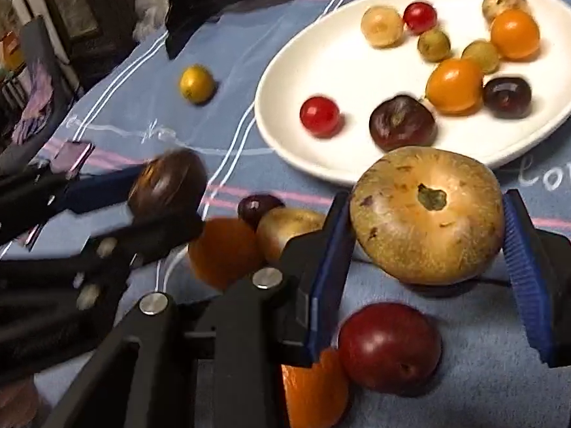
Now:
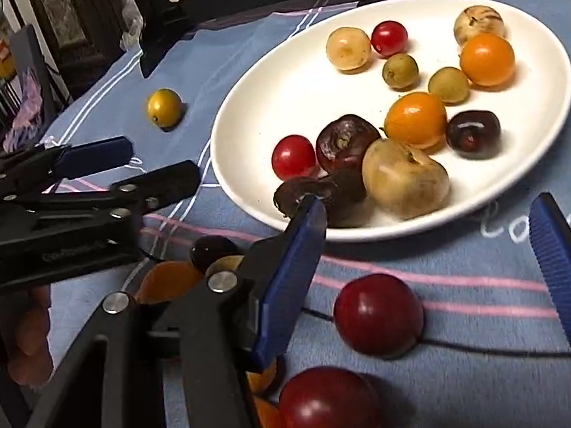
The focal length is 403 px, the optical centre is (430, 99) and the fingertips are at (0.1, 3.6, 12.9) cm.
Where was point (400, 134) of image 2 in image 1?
[440, 97]
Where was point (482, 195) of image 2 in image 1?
[518, 148]
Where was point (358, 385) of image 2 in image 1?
[418, 315]
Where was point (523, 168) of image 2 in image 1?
[553, 126]
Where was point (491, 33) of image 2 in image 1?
[518, 10]
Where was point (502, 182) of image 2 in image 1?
[535, 138]
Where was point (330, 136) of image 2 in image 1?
[384, 113]
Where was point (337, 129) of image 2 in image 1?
[391, 108]
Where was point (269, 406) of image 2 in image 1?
[318, 364]
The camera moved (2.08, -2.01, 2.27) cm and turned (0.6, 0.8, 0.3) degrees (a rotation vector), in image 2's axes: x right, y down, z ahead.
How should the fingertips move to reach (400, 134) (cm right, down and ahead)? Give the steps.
In image 1: (440, 97)
Lens distortion: small
With the camera's turn undone = (440, 97) rotated by (-0.6, -0.8, -0.3) degrees = (434, 101)
Disparity in x = 434 - 400 = 34 px
Pixels from centre = 434 - 430 = 4 px
Depth = (focal length × move right - pixels from centre × move ahead) / disparity = (403 × 2.08 - 4 × 2.27) / 34 = (838.24 - 9.08) / 34 = 829.16 / 34 = 24.4 cm
Right of the camera = (x - centre x) × depth / focal length = (400 - 430) × 24.4 / 403 = -1.8 cm
Down from the camera = (y - centre y) × depth / focal length = (134 - 99) × 24.4 / 403 = 2.1 cm
From the fingertips = (right, down, depth) - fingertips = (-1.8, 2.1, 24.4) - (0.1, 3.6, 12.9) = (-1.9, -1.5, 11.5) cm
Is that point where the fingertips would close? no
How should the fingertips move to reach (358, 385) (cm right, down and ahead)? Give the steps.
In image 1: (418, 315)
Lens distortion: too large to triangulate
Depth by eye ≈ 12.4 cm
Right of the camera ≈ -2.8 cm
Down from the camera ≈ 11.0 cm
From the fingertips = (right, down, depth) - fingertips = (-2.8, 11.0, 12.4) - (0.1, 3.6, 12.9) = (-2.9, 7.4, -0.5) cm
Is that point where the fingertips would close? no
